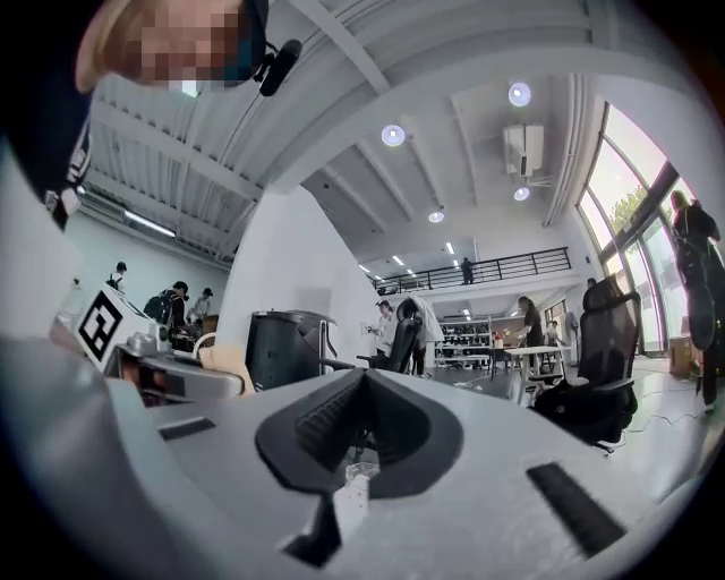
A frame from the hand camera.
[INFO] point (330, 180) depth: 15.6 feet
[INFO] distance camera to point (403, 190): 17.3 feet
[INFO] true distance point (330, 180) to point (276, 240): 11.6 feet
[INFO] farther one between point (239, 239) and point (370, 167): point (370, 167)
